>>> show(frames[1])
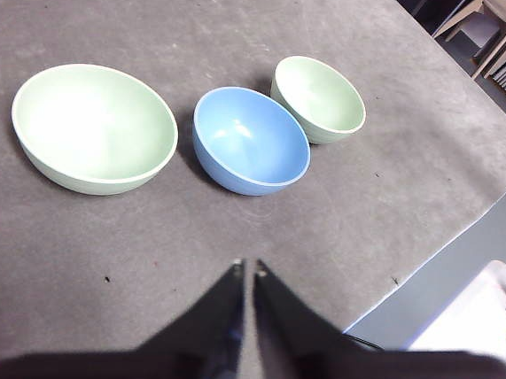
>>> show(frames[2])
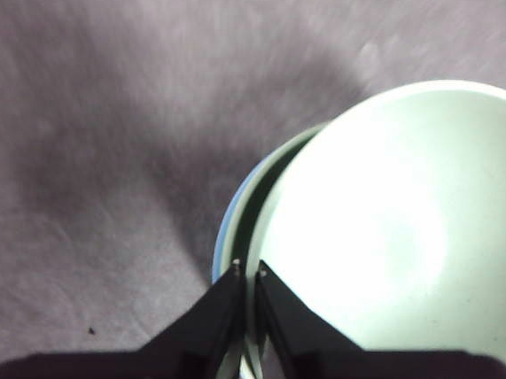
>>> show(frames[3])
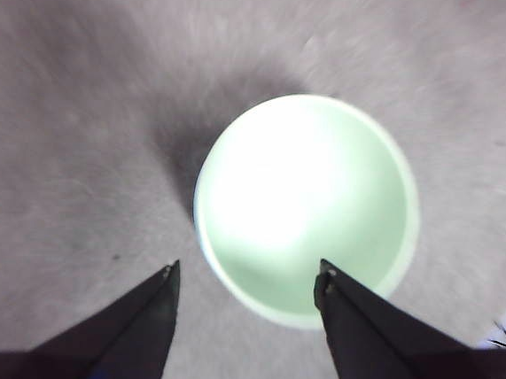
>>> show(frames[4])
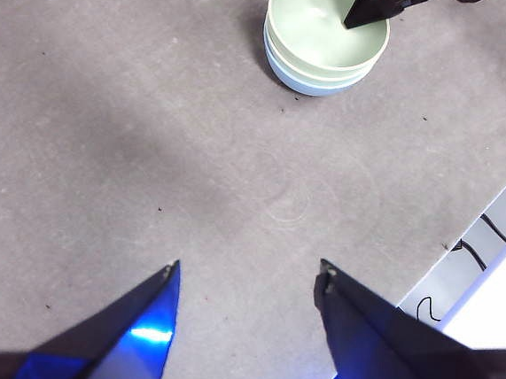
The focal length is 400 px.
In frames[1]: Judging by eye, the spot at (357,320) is 42 cm from the camera.
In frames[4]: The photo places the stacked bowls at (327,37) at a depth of 50 cm.
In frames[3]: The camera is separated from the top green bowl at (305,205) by 32 cm.
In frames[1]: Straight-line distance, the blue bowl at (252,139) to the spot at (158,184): 13 cm.
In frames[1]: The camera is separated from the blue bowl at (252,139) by 49 cm.
